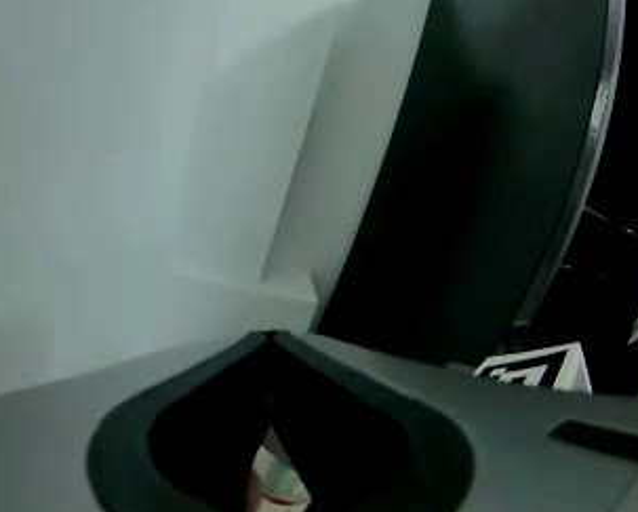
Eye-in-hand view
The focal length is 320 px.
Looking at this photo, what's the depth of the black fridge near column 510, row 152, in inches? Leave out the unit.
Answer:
12.6
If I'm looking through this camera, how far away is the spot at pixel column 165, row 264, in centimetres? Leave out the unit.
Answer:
46.1
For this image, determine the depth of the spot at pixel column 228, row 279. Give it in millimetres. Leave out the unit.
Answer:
506
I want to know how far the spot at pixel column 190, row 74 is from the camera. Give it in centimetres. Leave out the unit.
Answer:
34.1
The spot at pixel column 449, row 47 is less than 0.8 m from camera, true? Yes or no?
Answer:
Yes
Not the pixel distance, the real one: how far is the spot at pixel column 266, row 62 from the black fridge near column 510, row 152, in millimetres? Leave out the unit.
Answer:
333
